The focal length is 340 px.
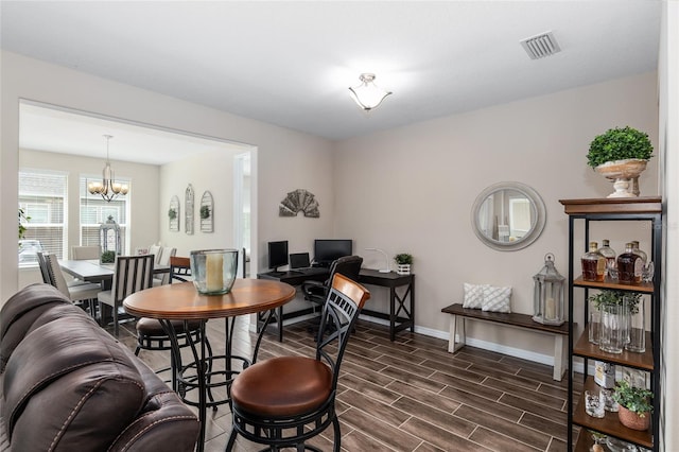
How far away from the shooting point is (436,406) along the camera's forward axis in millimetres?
2533

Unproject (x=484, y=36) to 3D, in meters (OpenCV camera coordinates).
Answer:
(0.97, -1.27, 2.28)

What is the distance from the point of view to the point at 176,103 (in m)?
3.45

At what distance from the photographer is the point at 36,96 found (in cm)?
266

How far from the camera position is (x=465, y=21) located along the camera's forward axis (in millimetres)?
2113

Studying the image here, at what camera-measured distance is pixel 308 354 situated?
356 centimetres

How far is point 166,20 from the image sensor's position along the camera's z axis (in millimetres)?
2131

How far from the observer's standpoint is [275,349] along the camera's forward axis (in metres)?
3.67

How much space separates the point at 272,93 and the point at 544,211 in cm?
290

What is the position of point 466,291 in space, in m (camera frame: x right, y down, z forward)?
(1.38, 0.71, 3.70)

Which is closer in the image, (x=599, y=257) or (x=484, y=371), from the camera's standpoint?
(x=599, y=257)

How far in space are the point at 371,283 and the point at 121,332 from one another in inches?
124

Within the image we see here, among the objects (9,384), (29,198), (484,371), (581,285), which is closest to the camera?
(9,384)

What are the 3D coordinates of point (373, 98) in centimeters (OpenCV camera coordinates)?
(30, -110, 293)

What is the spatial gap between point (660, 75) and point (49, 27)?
157 inches

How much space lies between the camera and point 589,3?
6.39 ft

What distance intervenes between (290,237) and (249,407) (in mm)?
3300

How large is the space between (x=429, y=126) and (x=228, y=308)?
339 centimetres

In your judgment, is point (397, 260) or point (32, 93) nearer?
point (32, 93)

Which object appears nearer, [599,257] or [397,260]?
[599,257]

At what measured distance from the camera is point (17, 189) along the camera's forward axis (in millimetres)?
2604

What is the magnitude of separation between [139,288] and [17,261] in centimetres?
155

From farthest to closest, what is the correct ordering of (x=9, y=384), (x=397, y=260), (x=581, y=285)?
(x=397, y=260), (x=581, y=285), (x=9, y=384)
